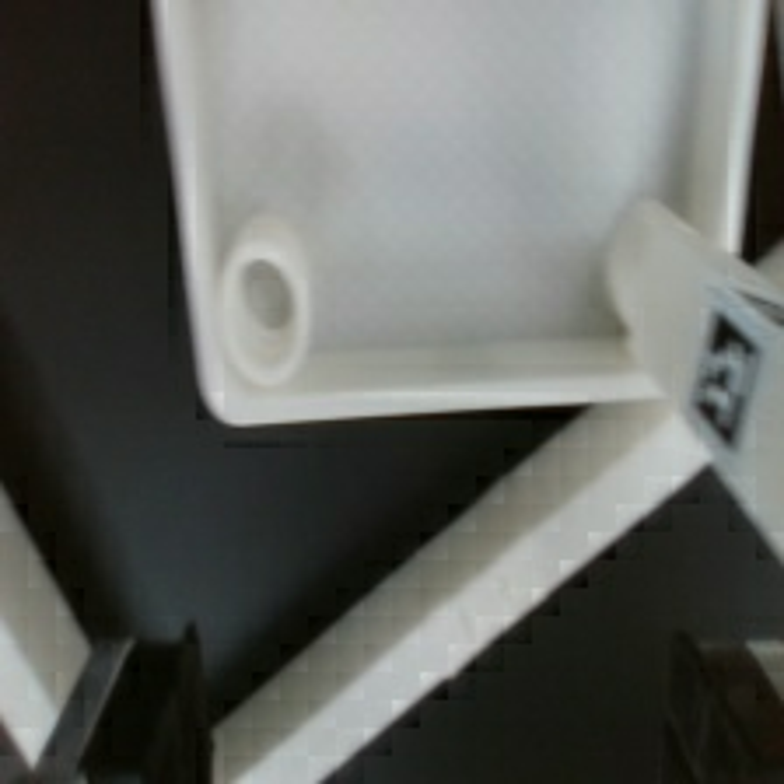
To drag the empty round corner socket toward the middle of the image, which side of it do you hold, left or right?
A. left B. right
B.

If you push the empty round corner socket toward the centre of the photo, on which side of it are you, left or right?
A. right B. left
B.

